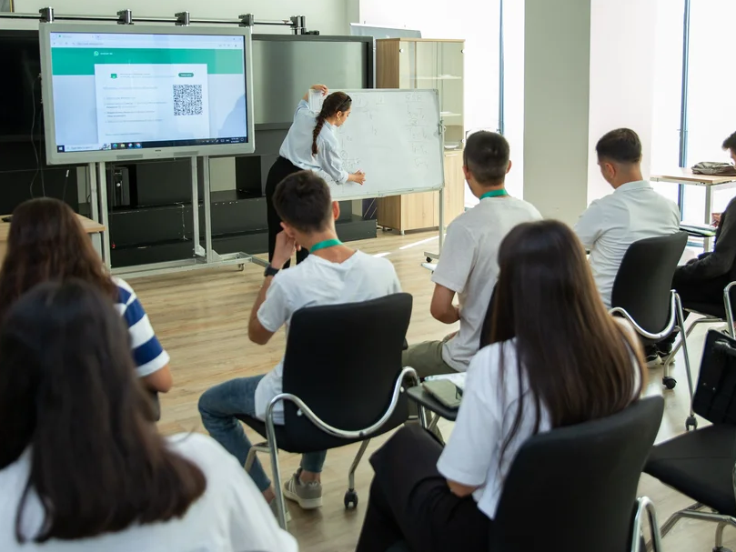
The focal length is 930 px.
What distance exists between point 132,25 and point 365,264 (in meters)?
4.32

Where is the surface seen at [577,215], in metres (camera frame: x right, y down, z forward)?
(1.61, -0.46, 7.08)

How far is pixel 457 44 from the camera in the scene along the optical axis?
9.10m

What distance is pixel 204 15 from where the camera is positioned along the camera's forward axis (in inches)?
358

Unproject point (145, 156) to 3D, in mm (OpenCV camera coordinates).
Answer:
(-1606, -864, 6858)

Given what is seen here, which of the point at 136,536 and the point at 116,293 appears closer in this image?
the point at 136,536

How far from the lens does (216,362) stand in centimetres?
504

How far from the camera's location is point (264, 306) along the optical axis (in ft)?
9.62

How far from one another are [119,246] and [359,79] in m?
2.81

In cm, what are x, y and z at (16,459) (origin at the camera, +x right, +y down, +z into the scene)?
(-51, 27, 142)

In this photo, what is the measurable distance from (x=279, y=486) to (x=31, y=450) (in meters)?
1.62

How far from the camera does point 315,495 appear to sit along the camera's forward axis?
3.36 meters

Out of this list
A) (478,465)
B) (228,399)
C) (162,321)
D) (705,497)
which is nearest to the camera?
(478,465)

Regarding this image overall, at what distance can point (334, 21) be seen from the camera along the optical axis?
32.6 feet

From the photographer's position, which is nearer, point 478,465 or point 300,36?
point 478,465

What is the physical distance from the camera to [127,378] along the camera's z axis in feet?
4.42

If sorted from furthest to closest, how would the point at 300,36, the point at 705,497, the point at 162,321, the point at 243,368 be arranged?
the point at 300,36 → the point at 162,321 → the point at 243,368 → the point at 705,497

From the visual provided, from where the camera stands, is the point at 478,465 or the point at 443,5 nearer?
the point at 478,465

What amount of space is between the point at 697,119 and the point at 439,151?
8.75 ft

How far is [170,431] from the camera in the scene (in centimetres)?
405

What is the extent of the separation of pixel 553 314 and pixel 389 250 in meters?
6.28

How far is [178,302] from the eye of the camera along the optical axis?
641cm

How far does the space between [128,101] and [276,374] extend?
14.3 feet
